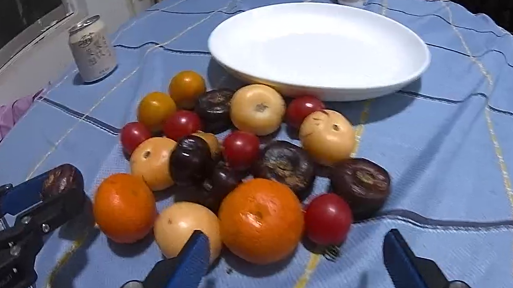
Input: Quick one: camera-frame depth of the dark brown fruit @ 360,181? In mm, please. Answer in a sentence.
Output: It's 171 millimeters away.
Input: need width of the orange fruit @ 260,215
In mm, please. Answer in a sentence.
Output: It measures about 44 millimeters.
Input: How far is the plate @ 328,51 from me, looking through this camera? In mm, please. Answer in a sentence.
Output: The plate @ 328,51 sits about 314 millimeters away.
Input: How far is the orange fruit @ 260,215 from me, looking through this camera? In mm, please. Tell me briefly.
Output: 133 millimeters, roughly.
